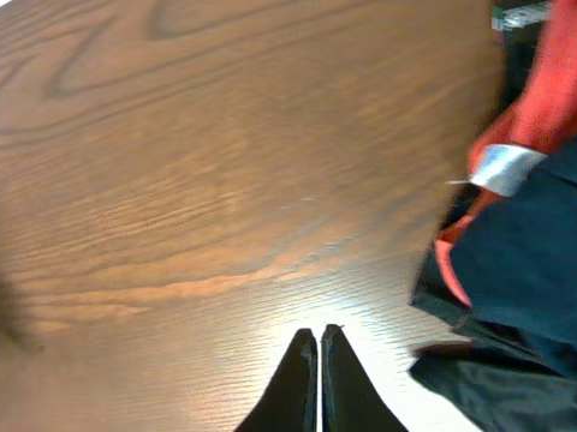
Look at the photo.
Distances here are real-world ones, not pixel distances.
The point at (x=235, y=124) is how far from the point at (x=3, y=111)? ~0.279 m
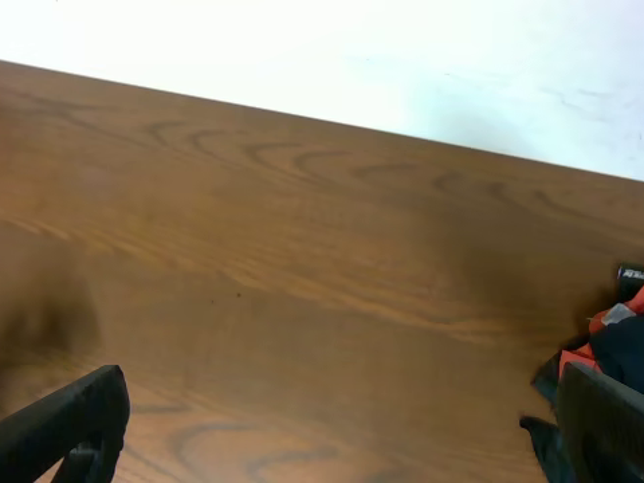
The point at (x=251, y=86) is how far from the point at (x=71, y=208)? ~0.371 m
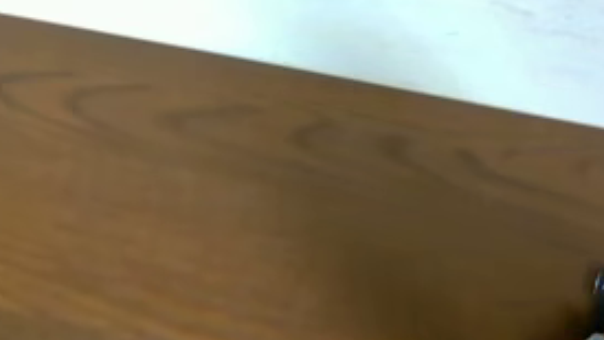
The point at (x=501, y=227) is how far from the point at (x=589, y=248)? ~0.081 m
